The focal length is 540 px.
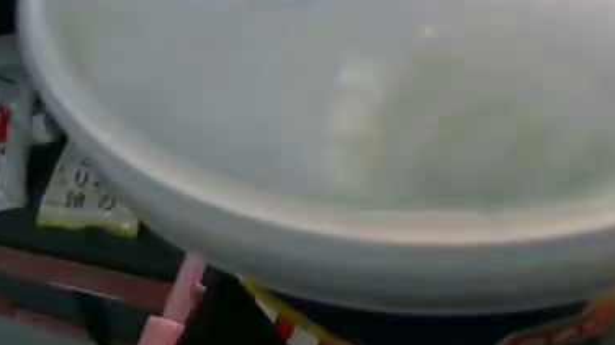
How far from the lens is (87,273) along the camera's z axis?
1.734 ft

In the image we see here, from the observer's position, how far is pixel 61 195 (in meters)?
0.538

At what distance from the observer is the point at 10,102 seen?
1.998ft

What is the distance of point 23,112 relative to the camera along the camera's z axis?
60.1 centimetres

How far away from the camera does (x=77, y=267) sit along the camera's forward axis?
0.532 metres

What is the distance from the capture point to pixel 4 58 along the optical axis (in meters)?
0.647

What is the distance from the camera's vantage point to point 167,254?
48.4 cm

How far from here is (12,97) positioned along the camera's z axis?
24.05 inches
